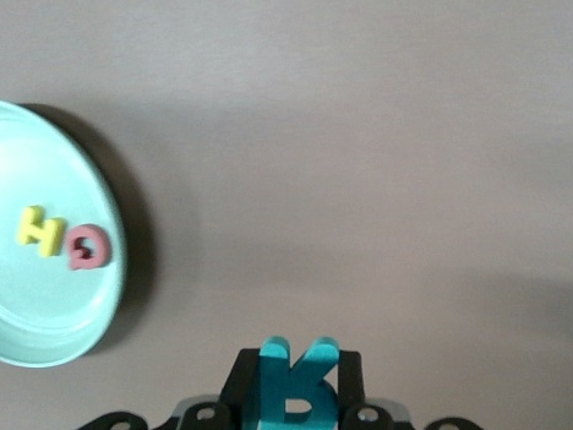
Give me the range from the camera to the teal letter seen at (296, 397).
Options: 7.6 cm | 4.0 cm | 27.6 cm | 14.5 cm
14.5 cm
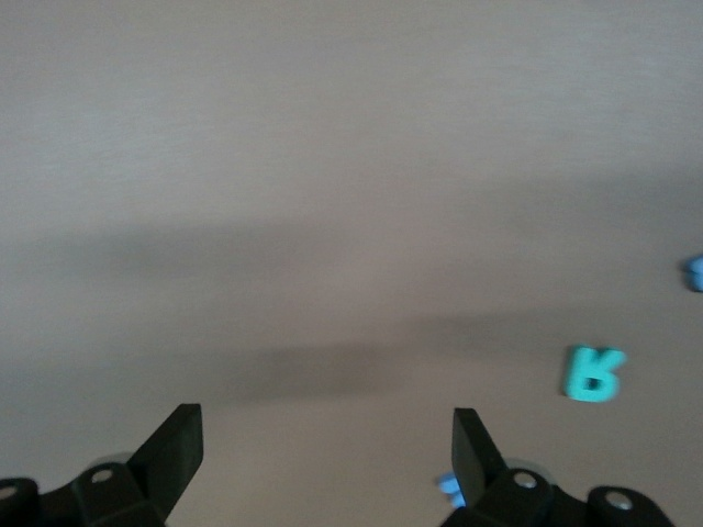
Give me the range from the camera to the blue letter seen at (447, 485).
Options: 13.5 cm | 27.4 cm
27.4 cm
